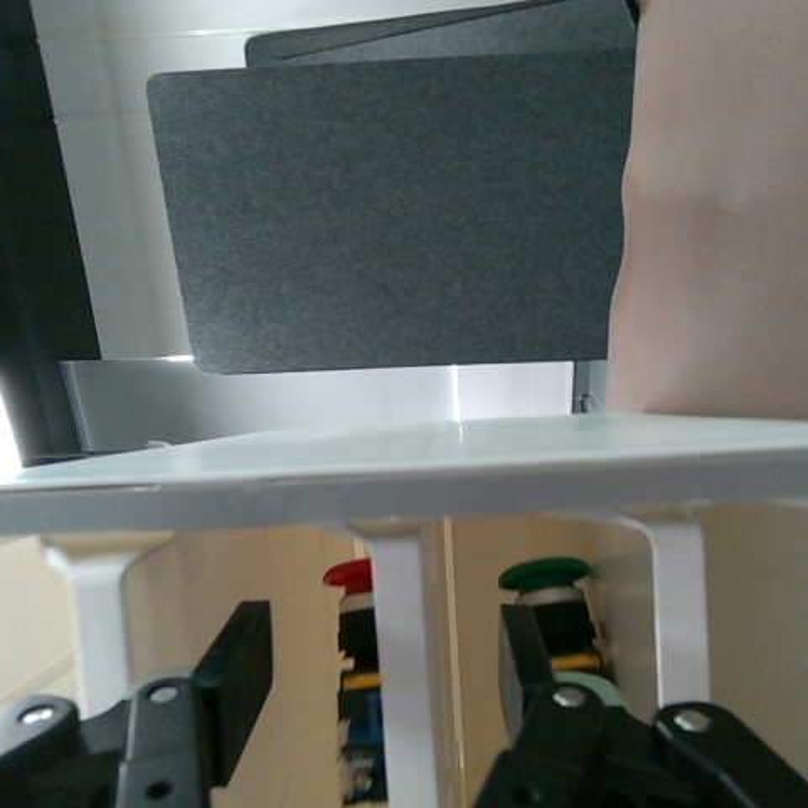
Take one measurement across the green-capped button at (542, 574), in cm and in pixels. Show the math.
Physical size ≈ 3.7 cm
Edge pixels: (498, 581), (588, 567)
Apparent size = sqrt((588 - 498)^2 + (581 - 567)^2) = 91 px
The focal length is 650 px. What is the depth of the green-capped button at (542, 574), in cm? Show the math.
Depth = focal length * physical size / apparent size = 650 * 3.7 / 91 = 26.4 cm
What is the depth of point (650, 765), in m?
0.103
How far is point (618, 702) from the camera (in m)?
0.147
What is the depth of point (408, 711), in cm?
15.5
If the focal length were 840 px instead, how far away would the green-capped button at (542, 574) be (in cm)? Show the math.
Depth = focal length * physical size / apparent size = 840 * 3.7 / 91 = 34.2 cm
